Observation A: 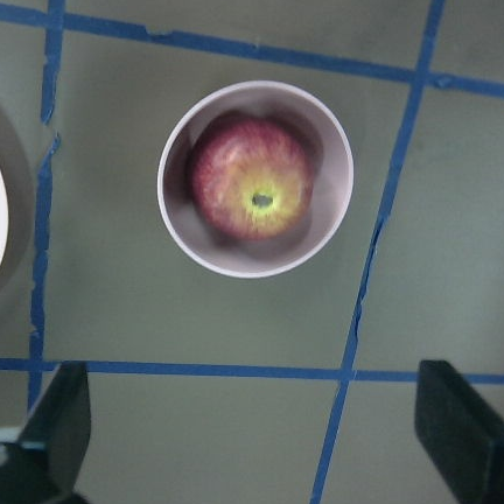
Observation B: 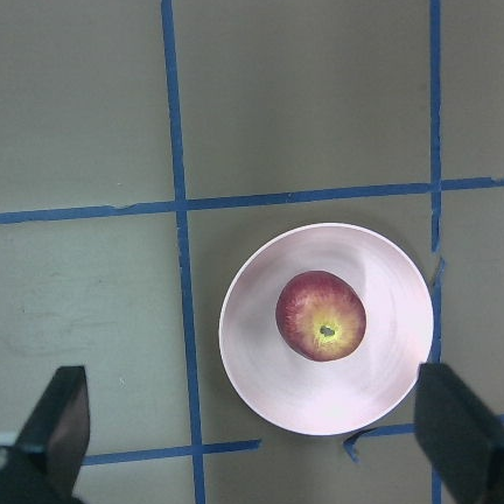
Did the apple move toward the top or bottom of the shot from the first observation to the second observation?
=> Bottom
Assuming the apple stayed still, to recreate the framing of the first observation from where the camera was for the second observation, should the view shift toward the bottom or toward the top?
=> Toward the bottom
